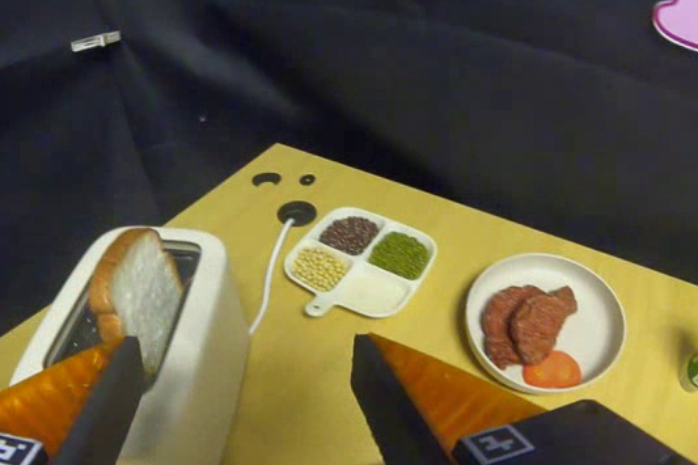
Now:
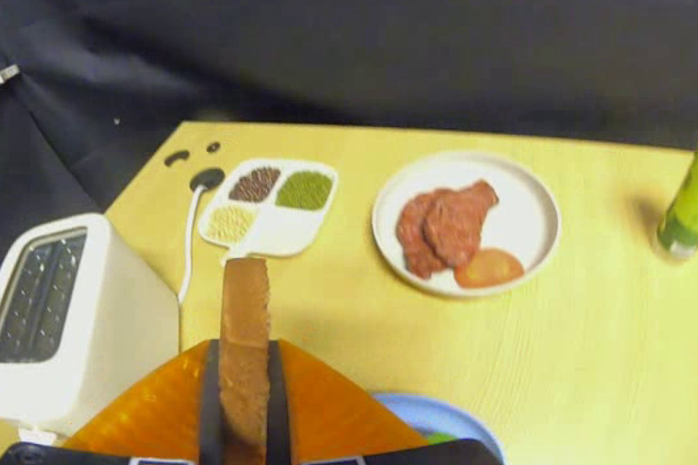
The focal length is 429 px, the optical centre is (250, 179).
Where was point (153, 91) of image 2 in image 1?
[253, 99]
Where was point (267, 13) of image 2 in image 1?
[413, 61]
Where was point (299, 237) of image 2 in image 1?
[389, 302]
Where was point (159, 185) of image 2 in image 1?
[242, 203]
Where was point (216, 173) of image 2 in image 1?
[307, 209]
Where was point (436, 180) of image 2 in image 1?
[530, 277]
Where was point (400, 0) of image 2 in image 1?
[547, 88]
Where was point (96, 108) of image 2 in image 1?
[185, 98]
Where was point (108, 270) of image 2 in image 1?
[218, 295]
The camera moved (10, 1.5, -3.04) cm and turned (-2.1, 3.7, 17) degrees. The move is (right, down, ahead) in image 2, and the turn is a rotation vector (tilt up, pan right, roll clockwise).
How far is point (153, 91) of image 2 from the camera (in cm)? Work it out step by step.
Same point in image 1: (253, 99)
Lens distortion: too large to triangulate
Depth ≈ 83.1 cm
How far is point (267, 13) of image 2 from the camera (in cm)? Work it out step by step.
Same point in image 1: (413, 61)
Lens distortion: too large to triangulate
Depth ≈ 59.2 cm
